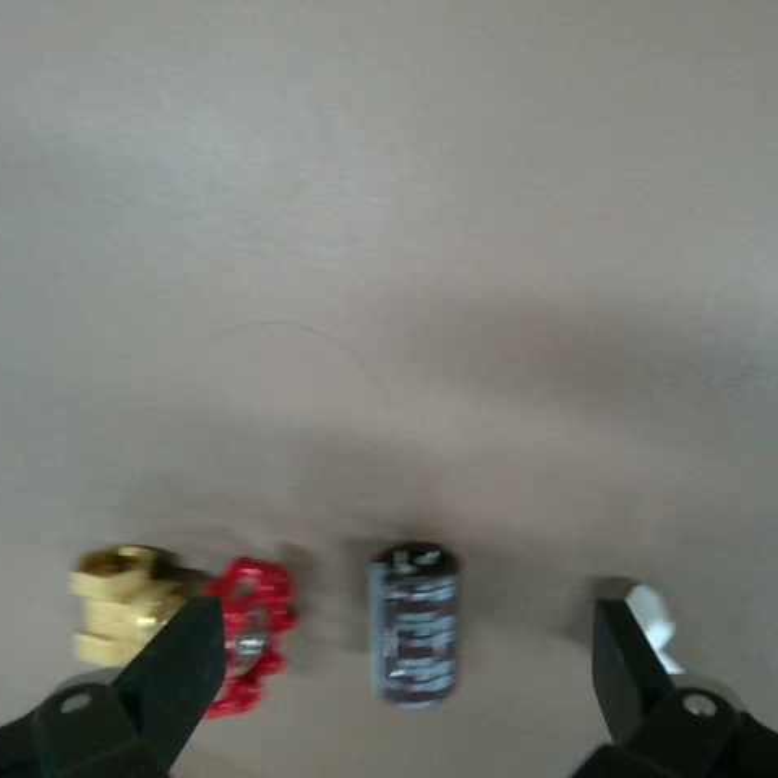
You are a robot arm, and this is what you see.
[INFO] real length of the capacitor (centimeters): 5.3
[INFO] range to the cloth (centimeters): no cloth in this image
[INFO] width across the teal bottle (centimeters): not visible
